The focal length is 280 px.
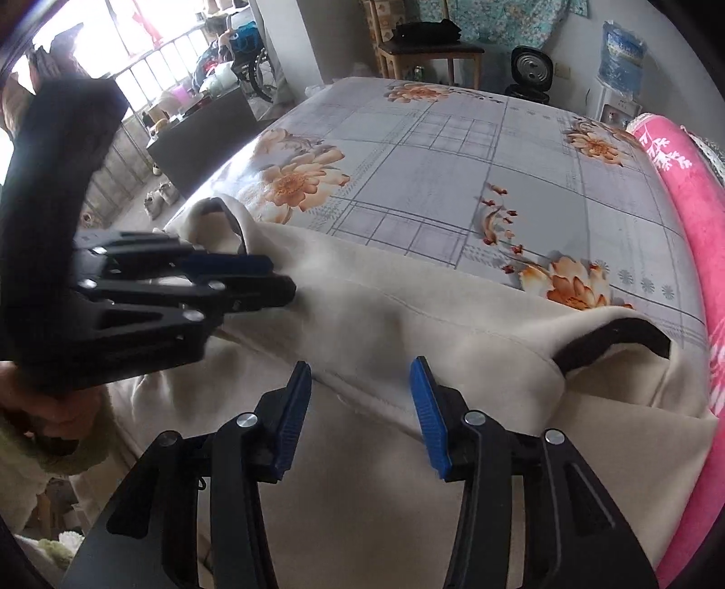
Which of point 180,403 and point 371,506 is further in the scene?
point 180,403

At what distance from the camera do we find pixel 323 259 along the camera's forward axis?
170 mm

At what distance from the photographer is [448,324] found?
13.2cm

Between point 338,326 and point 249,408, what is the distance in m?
0.07

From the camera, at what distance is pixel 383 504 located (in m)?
0.11

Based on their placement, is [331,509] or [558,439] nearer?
[558,439]

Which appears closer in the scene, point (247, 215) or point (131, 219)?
point (247, 215)

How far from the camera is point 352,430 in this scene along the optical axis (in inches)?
5.06

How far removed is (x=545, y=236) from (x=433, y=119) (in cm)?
21.0

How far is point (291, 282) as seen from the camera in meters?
0.14

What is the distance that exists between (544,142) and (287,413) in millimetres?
357

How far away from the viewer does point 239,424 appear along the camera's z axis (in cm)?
7.2

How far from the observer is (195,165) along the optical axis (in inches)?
43.71

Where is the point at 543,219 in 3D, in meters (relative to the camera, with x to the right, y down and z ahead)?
(0.148, -0.064, 0.181)

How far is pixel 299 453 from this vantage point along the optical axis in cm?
12.7

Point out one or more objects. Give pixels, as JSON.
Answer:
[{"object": "water dispenser", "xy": [621, 50]}, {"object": "dark-lined cuff", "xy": [226, 222]}, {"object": "wooden chair", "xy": [430, 50]}, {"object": "fan", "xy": [528, 68]}, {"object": "long band", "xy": [408, 317]}]

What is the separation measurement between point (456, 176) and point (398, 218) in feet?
0.25

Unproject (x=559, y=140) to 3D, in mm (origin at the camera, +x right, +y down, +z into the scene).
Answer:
(245, -195, 233)
